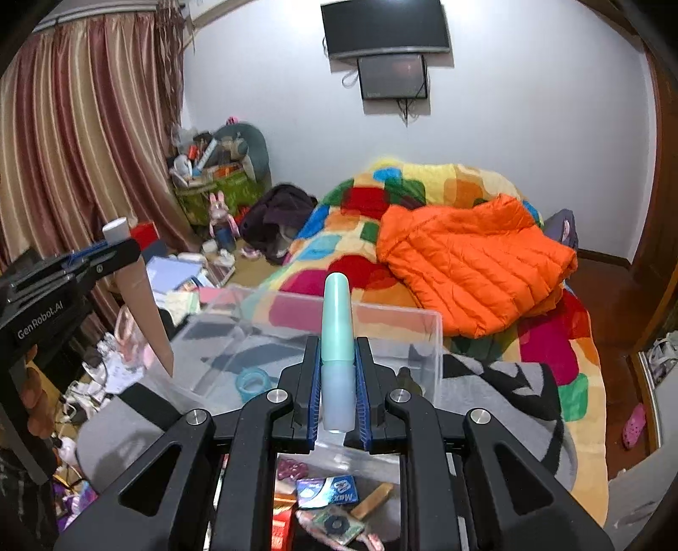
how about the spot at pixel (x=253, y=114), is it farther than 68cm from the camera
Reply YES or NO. YES.
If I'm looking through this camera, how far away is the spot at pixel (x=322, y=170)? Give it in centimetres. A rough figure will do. Depth: 173cm.
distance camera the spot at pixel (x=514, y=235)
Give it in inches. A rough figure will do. About 20in from the camera.
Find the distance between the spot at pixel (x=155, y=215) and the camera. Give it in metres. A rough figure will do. The camera is 1.51m from the spot at pixel (x=155, y=215).
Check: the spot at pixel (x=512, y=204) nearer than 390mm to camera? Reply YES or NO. NO.
